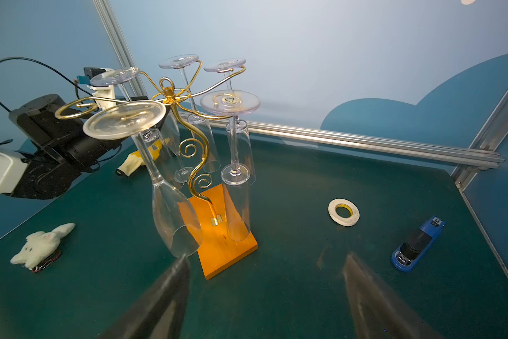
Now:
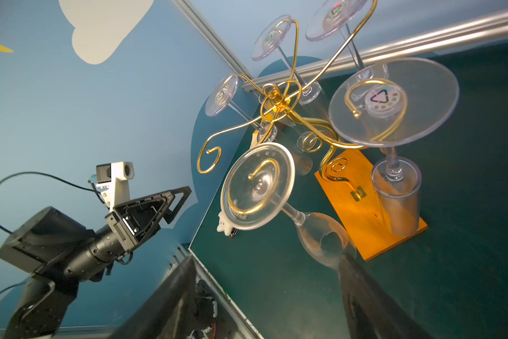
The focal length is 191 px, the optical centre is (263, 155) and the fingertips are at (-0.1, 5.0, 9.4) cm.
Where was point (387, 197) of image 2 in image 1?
[227, 185]
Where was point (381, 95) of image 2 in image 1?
[230, 99]
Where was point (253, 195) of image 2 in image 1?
[120, 127]
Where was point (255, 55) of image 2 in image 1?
[163, 64]
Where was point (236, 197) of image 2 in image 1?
[100, 126]
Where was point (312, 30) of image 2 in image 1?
[209, 66]
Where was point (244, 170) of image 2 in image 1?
[119, 113]
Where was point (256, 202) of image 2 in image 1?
[120, 131]
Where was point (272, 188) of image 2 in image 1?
[141, 123]
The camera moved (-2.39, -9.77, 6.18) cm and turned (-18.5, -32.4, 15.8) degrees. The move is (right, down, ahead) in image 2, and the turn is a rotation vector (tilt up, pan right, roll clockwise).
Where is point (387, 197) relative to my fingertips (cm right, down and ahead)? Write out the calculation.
In image 1: (227, 185)
Lens distortion: small
With the camera's turn undone = (227, 185) rotated by (18.5, 32.4, -15.8) degrees = (340, 115)
Shift in y = 115 - 197 = -82 px
Pixels from centre = 115 - 155 = -40 px
Depth = (focal length * move down - pixels from centre * move ahead) / shift = (191 * (-9.77) - (-40) * 6.18) / (-82) = (-1866.07 - (-247.2)) / (-82) = -1618.87 / (-82) = 19.7 cm
Right of the camera ≈ 12.9 cm
Down from the camera ≈ 4.2 cm
From the fingertips = (right, down, depth) - fingertips = (12.9, 4.2, 19.7) - (-0.1, 5.0, 9.4) = (13.0, -0.8, 10.3) cm
If I closed now, would that point be between the fingertips? no
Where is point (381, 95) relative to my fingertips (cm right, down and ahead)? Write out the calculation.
In image 1: (230, 99)
Lens distortion: small
With the camera's turn undone = (230, 99) rotated by (18.5, 32.4, -15.8) degrees = (318, 14)
Shift in y = 14 - 95 = -81 px
Pixels from centre = 14 - 155 = -141 px
Depth = (focal length * move down - pixels from centre * move ahead) / shift = (191 * (-9.77) - (-141) * 6.18) / (-81) = (-1866.07 - (-871.38)) / (-81) = -994.69 / (-81) = 12.3 cm
Right of the camera ≈ 7.6 cm
Down from the camera ≈ -3.6 cm
From the fingertips = (right, down, depth) - fingertips = (7.6, -3.6, 12.3) - (-0.1, 5.0, 9.4) = (7.7, -8.6, 2.9) cm
If I closed now, would that point be between the fingertips? no
